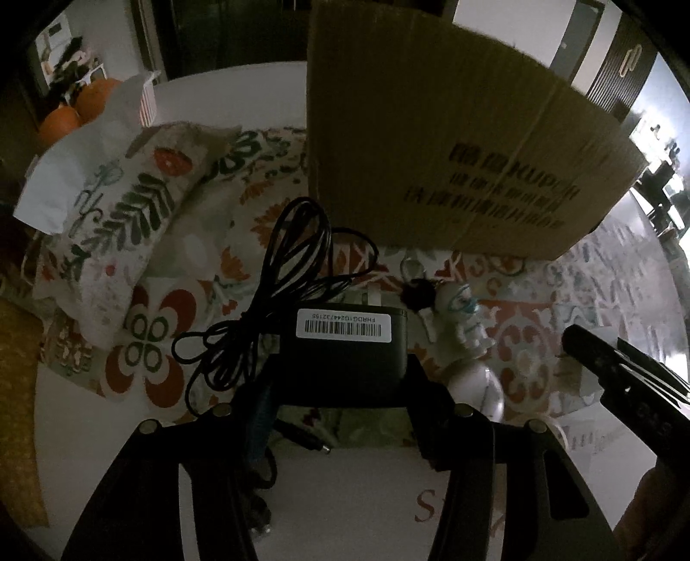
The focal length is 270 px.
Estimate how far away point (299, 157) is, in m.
0.23
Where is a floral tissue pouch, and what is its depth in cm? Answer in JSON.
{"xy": [133, 180], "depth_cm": 13.4}
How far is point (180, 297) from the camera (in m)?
0.16
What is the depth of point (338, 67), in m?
0.07
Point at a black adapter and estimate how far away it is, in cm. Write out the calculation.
Position in the image: (343, 355)
Endpoints: (280, 352), (406, 359)
Apparent size = √((406 - 280)² + (359 - 352)²) = 126 px
Actual size ≈ 5.1 cm
Distance from the camera = focal length × actual size / apparent size = 270 × 5.1 / 126 = 10.9 cm
